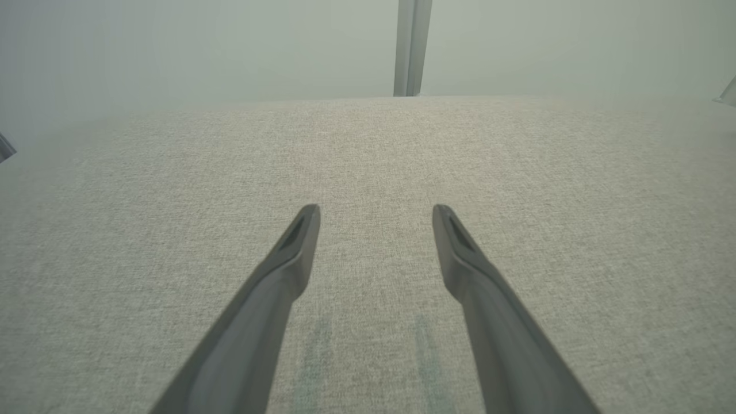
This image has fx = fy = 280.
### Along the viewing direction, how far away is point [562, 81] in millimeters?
715

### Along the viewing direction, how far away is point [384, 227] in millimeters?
185

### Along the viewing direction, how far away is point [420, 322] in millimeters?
141

